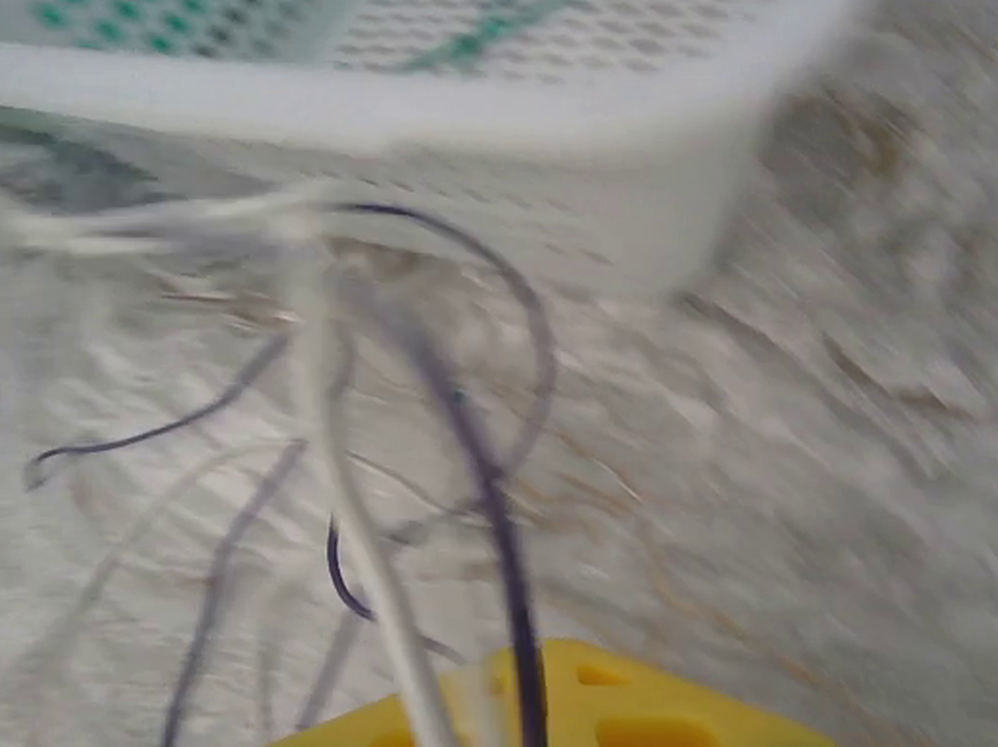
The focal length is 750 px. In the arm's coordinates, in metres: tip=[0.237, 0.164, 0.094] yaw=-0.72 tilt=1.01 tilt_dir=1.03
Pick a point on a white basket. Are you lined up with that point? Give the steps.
White basket: pixel (592, 149)
Going straight down, the gripper lands at: (647, 745)
Error right in the image ≈ 0.015 m, ignoring height (the point only appears left of the landing spot because of the viewpoint)
Error up in the image ≈ 0.068 m
Image right, in the arm's axes = (cos(yaw), sin(yaw)) = (cos(-0.72), sin(-0.72)) = (0.752, -0.659)
Image up, in the arm's axes = (-sin(yaw), cos(yaw)) = (0.659, 0.752)
Move = error right × image right + error up × image up = 0.015 × (0.752, -0.659) + 0.068 × (0.659, 0.752) = (0.056, 0.041) m
Goal = tip + move = (0.237, 0.164) + (0.056, 0.041) = (0.293, 0.205) m
Distance to move = √(0.056² + 0.041²) = 0.069 m
Lined up (within 0.02 m)? 0.069 ≥ 0.02, so no
